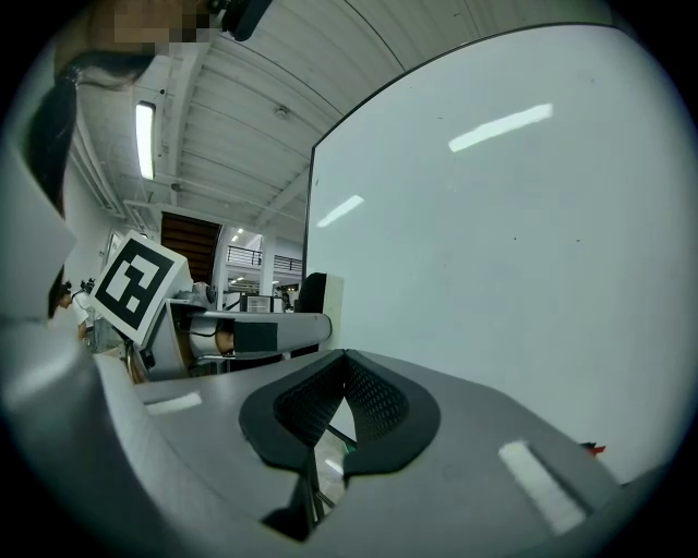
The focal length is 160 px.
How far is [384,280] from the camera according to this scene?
0.240 meters

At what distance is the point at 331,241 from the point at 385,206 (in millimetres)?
132

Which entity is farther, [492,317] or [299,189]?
[299,189]

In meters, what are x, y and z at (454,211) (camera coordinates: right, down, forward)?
(0.129, -0.079, 0.178)

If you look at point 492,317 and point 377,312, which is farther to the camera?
point 377,312

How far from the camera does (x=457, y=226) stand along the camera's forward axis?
0.575 feet

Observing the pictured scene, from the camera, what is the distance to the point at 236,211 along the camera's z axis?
2.134m

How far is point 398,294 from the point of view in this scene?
0.729 ft

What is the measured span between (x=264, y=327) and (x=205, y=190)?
2.561m

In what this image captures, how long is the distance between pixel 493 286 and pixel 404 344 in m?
0.131

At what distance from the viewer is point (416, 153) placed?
0.211 meters

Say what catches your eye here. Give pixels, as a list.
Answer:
- whiteboard [513, 240]
- eraser [313, 293]

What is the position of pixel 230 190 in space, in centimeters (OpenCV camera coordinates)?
(-152.2, -108.9, 169.3)

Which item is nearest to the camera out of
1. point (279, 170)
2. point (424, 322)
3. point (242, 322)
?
point (242, 322)

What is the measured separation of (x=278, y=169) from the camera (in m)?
1.549

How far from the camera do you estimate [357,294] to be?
0.273 meters

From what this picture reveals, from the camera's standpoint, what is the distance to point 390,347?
21.8cm

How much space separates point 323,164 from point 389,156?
208 mm
